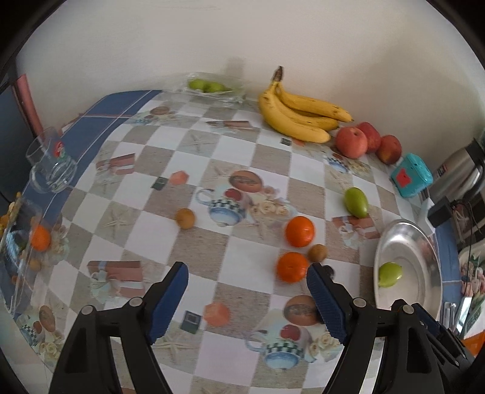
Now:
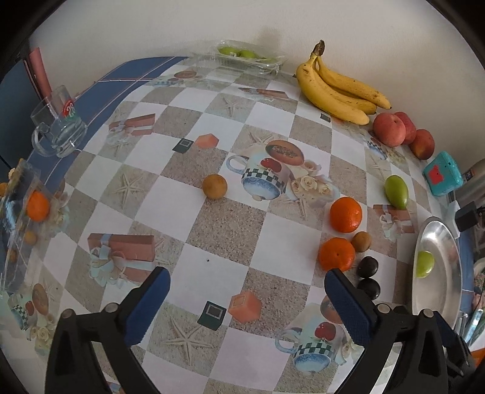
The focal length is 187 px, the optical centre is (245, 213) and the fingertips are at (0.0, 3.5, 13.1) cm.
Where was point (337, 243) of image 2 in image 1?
[290, 257]
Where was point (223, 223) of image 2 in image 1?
[195, 247]
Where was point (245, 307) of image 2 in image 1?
[216, 314]
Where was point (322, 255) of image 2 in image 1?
[279, 269]
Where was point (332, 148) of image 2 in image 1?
[290, 171]
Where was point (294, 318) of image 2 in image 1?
[259, 322]
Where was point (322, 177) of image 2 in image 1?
[279, 200]
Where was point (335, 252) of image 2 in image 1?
[288, 265]
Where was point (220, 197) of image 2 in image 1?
[191, 226]
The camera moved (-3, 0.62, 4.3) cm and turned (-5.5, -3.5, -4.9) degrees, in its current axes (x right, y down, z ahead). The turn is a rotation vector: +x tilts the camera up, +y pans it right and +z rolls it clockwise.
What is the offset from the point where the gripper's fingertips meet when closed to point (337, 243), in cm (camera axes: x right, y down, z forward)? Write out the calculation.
In image 1: (290, 257)
Lens distortion: too large to triangulate
Estimated depth ≈ 16.6 cm
Right of the camera ≈ 9.0 cm
Down from the camera ≈ 3.0 cm
Offset = (right, down, depth) − fingertips = (9.0, 3.0, 16.6) − (0.0, 3.5, 13.1) = (9.0, -0.5, 3.5) cm
Between the fingers? no
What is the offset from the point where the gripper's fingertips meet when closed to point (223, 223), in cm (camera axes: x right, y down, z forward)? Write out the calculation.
In image 1: (195, 247)
Lens distortion: too large to triangulate
Estimated depth ≈ 19.1 cm
Right of the camera = (x − centre x) × depth / focal length = (223 − 245) × 19.1 / 187 = -2.2 cm
Down from the camera = (y − centre y) × depth / focal length = (223 − 213) × 19.1 / 187 = 1.0 cm
Offset = (right, down, depth) − fingertips = (-2.2, 1.0, 19.1) − (0.0, 3.5, 13.1) = (-2.2, -2.5, 6.0) cm
Between the fingers? no
